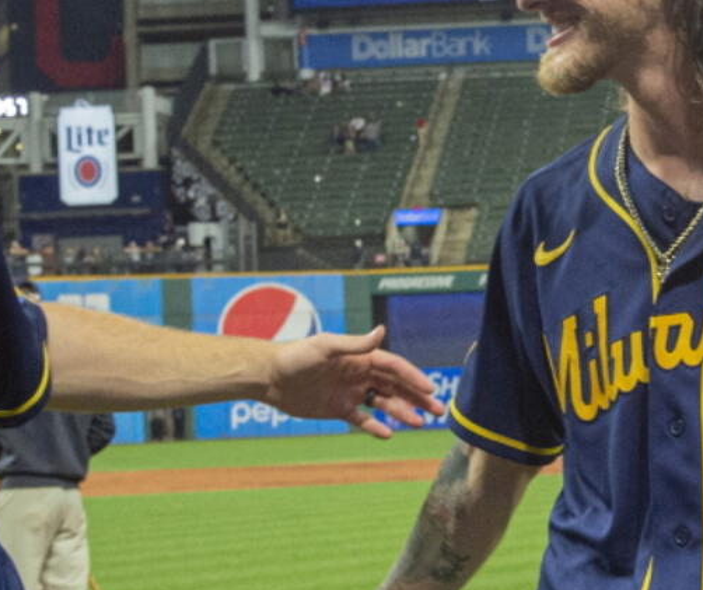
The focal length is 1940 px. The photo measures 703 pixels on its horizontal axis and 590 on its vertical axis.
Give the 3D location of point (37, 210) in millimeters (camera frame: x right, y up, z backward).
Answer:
(-7769, 2077, -48501)

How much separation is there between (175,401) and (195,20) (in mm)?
58725

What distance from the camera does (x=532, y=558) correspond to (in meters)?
14.1

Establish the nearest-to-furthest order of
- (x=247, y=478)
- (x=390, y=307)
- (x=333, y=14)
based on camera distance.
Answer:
(x=247, y=478)
(x=390, y=307)
(x=333, y=14)

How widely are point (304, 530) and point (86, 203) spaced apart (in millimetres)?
27270

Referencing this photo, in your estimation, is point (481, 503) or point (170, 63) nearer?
point (481, 503)

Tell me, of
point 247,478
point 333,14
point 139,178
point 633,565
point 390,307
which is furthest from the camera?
point 139,178

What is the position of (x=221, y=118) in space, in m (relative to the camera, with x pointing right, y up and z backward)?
(-2.80, 3.82, -42.30)

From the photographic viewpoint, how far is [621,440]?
2.79m

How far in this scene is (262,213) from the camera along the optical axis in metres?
38.7

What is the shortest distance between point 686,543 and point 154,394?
3.47 feet

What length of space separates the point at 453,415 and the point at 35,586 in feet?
19.7

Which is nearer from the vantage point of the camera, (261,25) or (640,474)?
(640,474)

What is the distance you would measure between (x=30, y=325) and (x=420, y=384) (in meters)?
0.78

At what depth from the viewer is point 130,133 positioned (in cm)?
4993

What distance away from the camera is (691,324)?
9.10ft

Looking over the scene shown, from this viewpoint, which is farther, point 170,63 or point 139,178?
point 170,63

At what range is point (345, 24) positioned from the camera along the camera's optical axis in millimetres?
40670

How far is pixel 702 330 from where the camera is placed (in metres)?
2.76

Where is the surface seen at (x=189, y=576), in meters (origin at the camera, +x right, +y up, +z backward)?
(-1.15, -2.00, -13.83)

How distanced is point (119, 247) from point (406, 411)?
145 ft

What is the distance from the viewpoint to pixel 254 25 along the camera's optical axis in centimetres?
4041

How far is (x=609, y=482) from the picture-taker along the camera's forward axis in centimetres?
281
